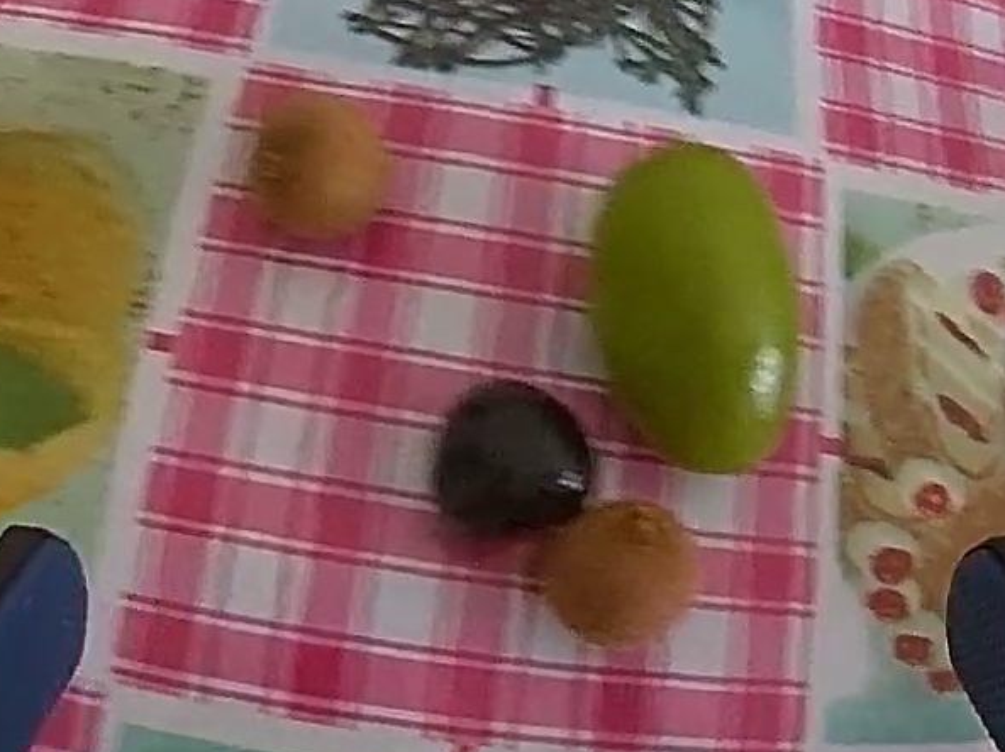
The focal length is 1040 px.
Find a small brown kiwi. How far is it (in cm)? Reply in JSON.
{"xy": [319, 165], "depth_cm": 17.2}
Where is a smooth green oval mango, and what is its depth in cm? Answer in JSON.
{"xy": [692, 300], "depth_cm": 16.4}
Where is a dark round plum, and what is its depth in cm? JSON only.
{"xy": [510, 456], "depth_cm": 16.0}
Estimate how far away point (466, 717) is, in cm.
15.9
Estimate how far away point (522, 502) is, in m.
0.160
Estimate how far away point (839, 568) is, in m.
0.179
